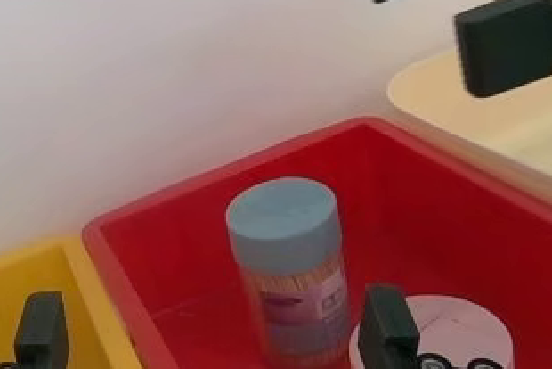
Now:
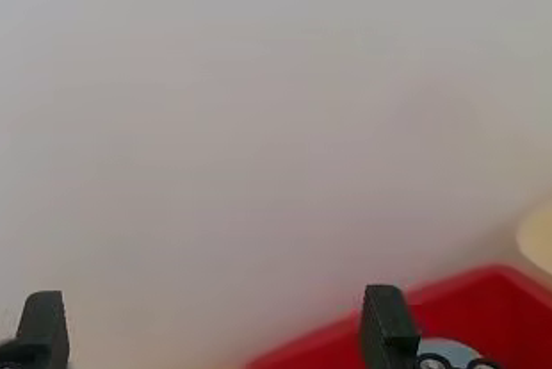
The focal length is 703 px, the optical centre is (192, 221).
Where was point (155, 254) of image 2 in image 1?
out of view
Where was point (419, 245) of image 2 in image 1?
[287, 104]
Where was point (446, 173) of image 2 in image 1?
[315, 24]
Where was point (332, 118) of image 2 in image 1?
out of view
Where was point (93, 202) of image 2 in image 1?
out of view
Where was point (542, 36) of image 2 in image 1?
out of view
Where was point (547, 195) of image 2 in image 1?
[427, 57]
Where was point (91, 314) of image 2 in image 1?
out of view
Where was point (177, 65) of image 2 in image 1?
out of view
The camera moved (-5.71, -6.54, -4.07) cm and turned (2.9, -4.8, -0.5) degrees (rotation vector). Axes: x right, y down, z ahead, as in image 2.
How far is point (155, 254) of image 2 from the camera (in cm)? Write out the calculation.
Same point in image 1: out of view, so can't triangulate
Depth by eye ≈ 40.6 cm
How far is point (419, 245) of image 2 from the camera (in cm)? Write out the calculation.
Same point in image 1: (287, 104)
Lens distortion: small
Corrected for the turn = (287, 104) rotated by (-2.9, 4.8, 0.5) degrees = (348, 140)
Parallax in y = 140 − 245 = -105 px
Pixels from centre = 140 − 221 = -81 px
Depth = (focal length × move down − pixels from centre × move ahead) / parallax = (703 × (-6.54) − (-81) × (-4.07)) / (-105) = (-4597.62 − 329.67) / (-105) = -4927.29 / (-105) = 46.9 cm
